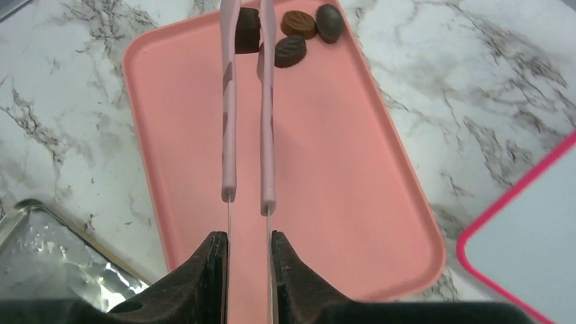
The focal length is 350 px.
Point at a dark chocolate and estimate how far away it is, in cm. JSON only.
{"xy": [329, 18], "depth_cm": 32.5}
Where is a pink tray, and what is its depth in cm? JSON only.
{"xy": [353, 216], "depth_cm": 29.7}
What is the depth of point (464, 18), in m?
0.341
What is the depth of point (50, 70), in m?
0.354
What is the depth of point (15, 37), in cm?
36.7
